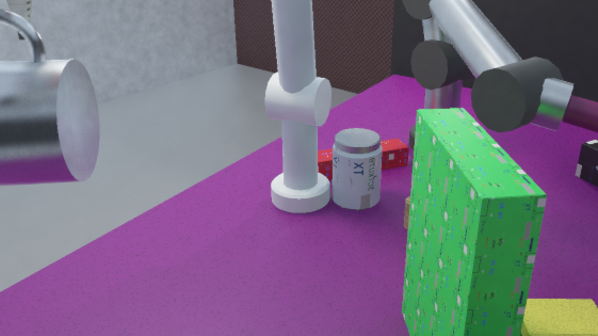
The sponge seen at (565, 326) has a depth from the camera of 62.1 centimetres.
Checking the mug seen at (5, 117) against the box seen at (467, 259), the one with less depth is the mug.
In the real scene, the box seen at (467, 259) and the sponge seen at (565, 326) are separated by 27.0 centimetres, point to point.
The camera sees pixel (457, 255) at a depth of 46.7 centimetres.
From the viewpoint of this photo, pixel (481, 113) is 80.1 centimetres away.
